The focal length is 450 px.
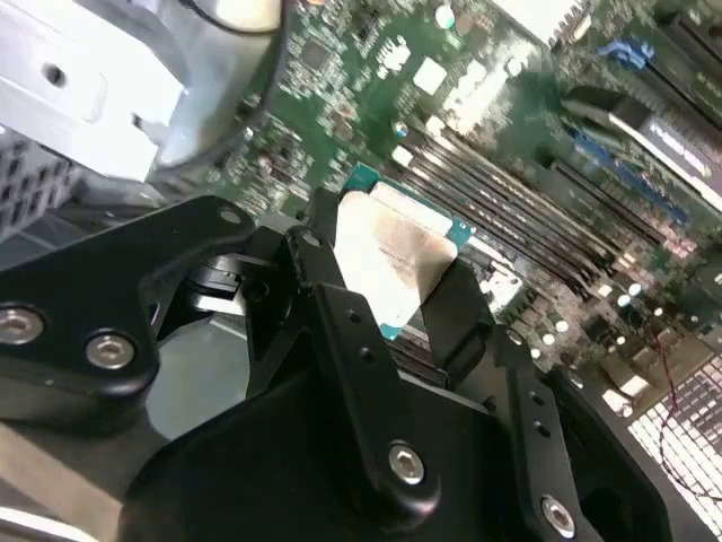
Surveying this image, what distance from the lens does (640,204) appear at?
0.856ft

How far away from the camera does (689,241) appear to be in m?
0.273

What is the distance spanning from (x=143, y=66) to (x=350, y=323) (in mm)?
119

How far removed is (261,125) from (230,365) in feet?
0.452

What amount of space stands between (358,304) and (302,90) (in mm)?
170

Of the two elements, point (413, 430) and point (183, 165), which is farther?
point (183, 165)

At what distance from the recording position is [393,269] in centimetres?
14.9

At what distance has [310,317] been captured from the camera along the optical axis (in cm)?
8.7

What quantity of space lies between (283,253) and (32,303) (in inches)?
2.18

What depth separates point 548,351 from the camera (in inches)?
12.28

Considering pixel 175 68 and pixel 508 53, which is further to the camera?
pixel 508 53

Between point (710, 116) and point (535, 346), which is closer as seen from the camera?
point (710, 116)

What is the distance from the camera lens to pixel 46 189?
0.227 meters

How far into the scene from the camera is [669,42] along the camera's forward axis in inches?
8.62

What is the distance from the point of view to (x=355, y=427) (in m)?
0.064

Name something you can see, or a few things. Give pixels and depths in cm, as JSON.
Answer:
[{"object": "cpu", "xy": [390, 253], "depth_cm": 14.6}]

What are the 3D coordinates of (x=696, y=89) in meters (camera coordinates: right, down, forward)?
(0.176, -0.093, 0.231)

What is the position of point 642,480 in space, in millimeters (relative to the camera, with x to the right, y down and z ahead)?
(56, 42, 88)
